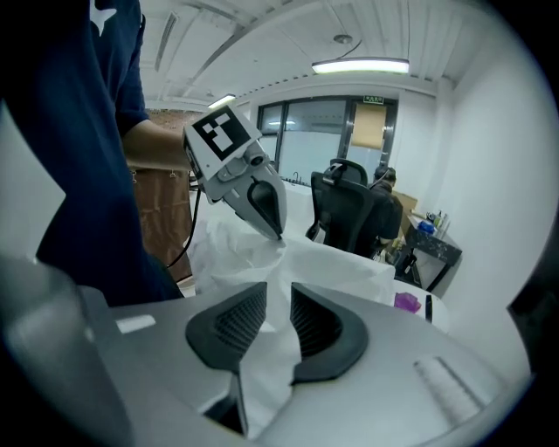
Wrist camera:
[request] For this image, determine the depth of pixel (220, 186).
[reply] 154 mm
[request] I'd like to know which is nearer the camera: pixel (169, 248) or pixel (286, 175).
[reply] Pixel (169, 248)
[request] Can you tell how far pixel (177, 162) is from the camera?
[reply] 177 mm
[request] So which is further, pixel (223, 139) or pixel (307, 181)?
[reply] Pixel (307, 181)
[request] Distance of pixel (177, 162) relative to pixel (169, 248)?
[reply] 857 mm
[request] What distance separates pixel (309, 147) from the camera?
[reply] 2741 mm
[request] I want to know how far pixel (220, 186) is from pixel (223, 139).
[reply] 57 mm
